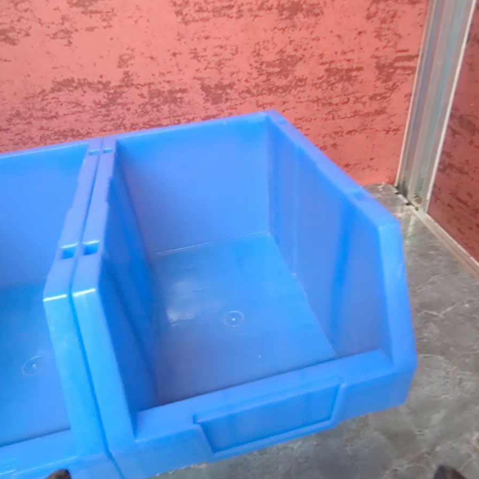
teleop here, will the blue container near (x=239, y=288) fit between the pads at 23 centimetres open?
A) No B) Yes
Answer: B
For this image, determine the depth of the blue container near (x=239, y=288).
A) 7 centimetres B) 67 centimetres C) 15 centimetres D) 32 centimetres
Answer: D
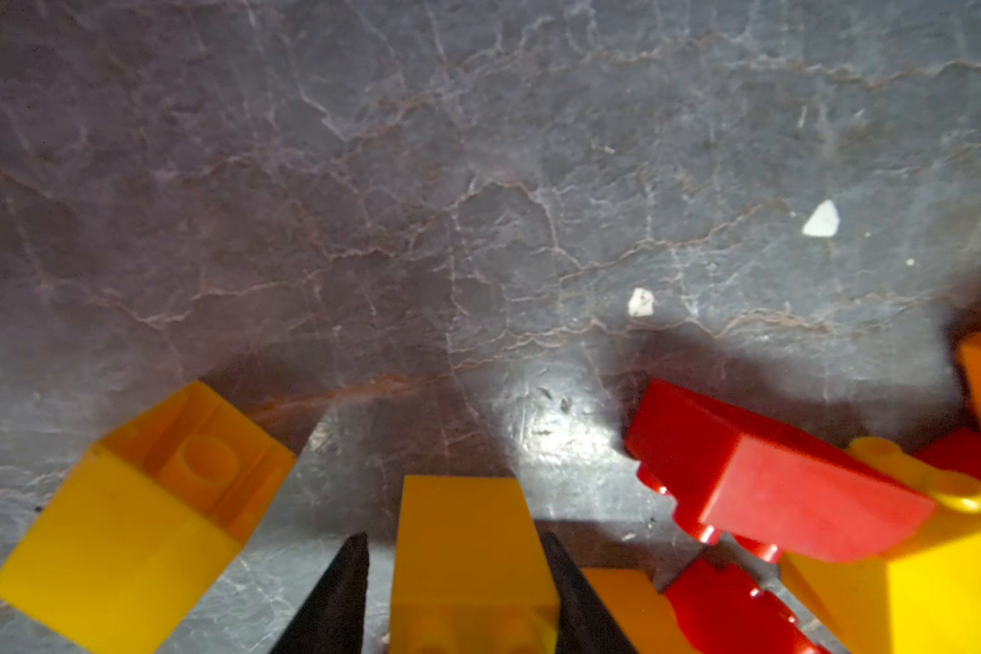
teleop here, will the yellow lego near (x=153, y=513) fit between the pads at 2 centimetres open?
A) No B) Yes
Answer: A
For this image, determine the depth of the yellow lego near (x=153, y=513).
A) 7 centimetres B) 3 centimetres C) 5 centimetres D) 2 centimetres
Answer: A
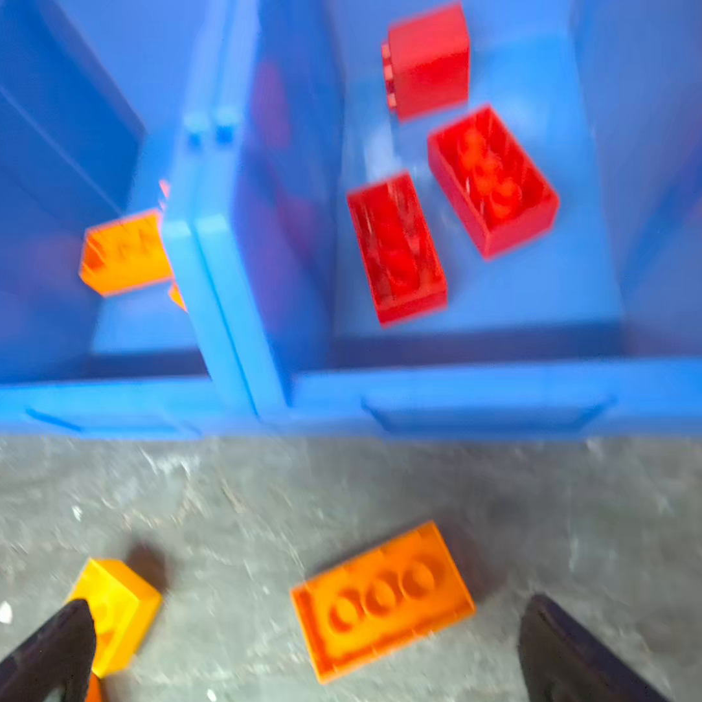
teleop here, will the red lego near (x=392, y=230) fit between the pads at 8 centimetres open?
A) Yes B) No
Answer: A
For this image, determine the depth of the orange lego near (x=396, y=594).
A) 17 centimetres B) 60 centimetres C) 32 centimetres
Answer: A
